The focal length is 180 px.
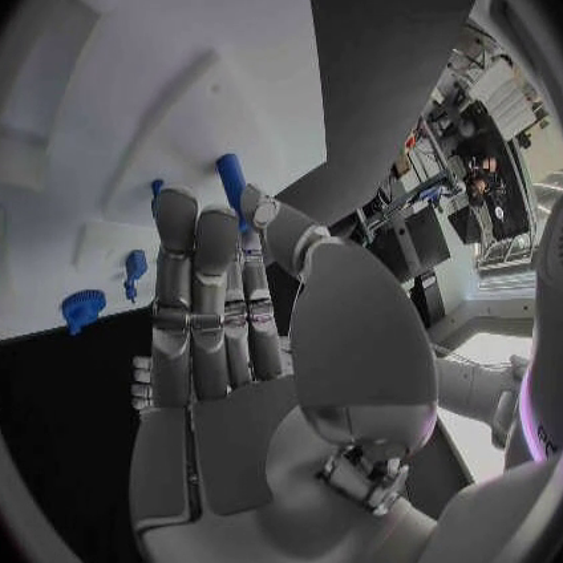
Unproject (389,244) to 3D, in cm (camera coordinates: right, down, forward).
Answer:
(72.8, -19.3, 106.4)

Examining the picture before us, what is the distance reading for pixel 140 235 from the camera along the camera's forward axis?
130mm

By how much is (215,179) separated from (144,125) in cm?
7.3

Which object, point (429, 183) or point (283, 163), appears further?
point (429, 183)

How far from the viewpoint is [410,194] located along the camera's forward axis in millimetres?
831

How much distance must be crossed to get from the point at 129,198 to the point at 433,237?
1.274m

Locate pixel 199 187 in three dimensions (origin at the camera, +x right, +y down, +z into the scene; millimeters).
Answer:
(-66, -60, 129)

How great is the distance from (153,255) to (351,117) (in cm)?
24.3

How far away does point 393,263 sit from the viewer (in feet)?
3.503

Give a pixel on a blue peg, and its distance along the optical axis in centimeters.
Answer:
(231, 175), 11.1 centimeters

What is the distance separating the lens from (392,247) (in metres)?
1.055

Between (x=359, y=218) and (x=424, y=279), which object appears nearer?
(x=359, y=218)

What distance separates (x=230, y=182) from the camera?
0.366 ft

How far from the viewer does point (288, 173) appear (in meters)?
0.182

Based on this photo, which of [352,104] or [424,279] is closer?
[352,104]

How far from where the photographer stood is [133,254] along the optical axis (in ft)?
0.440

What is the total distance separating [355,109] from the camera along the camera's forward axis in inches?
5.18

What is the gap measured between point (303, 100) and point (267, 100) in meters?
0.028
